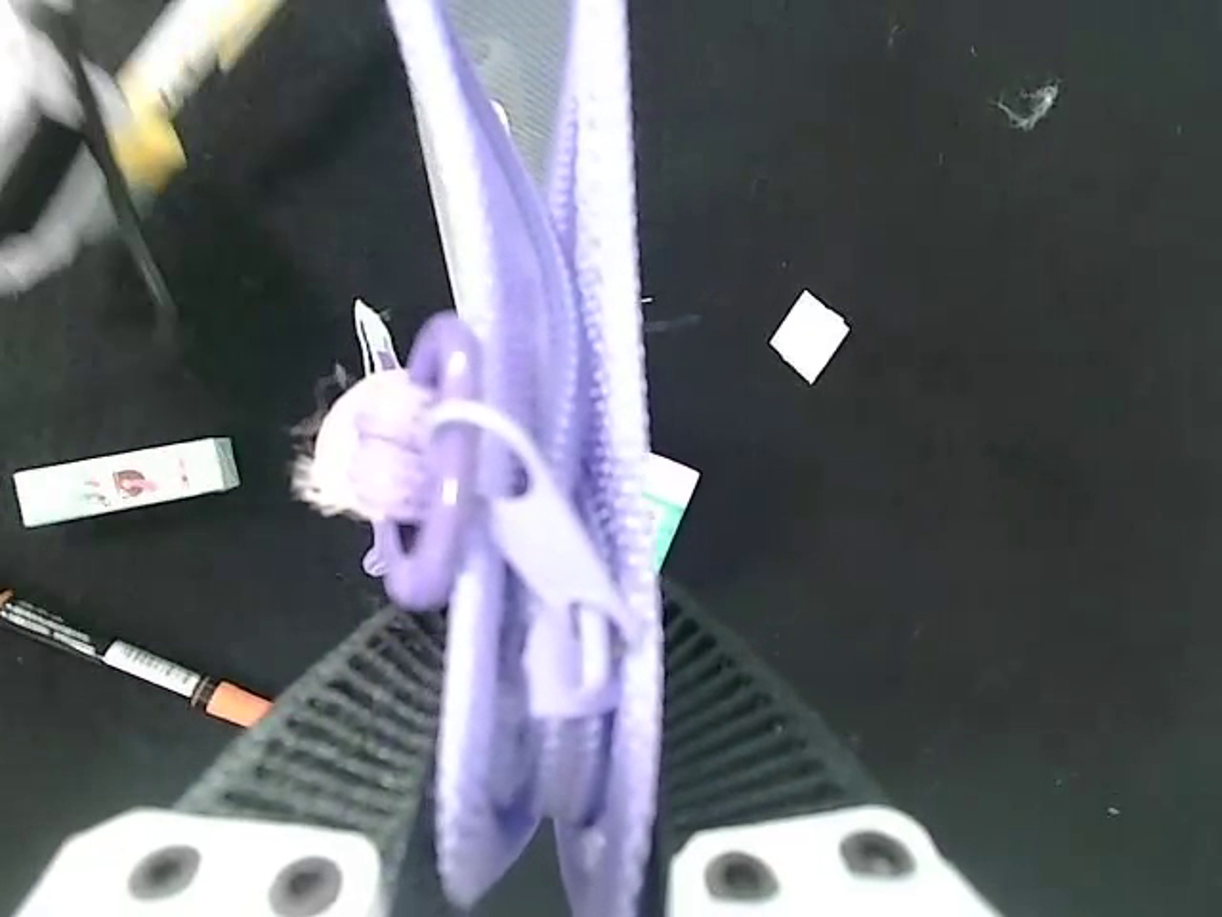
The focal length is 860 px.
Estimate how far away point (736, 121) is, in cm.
30.0
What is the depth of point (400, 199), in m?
0.29
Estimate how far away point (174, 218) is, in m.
0.28
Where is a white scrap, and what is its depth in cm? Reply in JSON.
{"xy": [806, 335], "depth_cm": 30.6}
